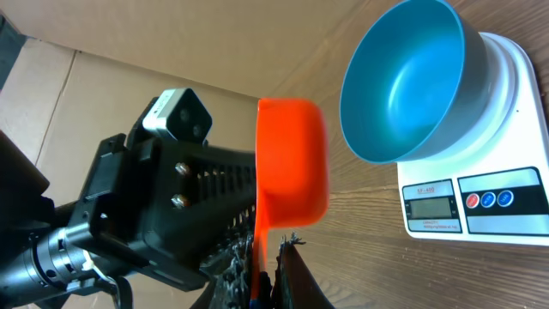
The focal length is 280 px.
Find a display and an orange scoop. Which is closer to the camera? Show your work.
Display: pixel (430, 209), depth ≈ 31.3 cm
Orange scoop: pixel (290, 137), depth ≈ 9.3 cm
Comparison: 9.3 < 31.3
Closer to the camera: orange scoop
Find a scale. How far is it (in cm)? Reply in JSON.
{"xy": [473, 191], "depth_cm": 26.9}
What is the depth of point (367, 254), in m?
0.418
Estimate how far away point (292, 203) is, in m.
0.092
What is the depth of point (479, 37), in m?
0.235
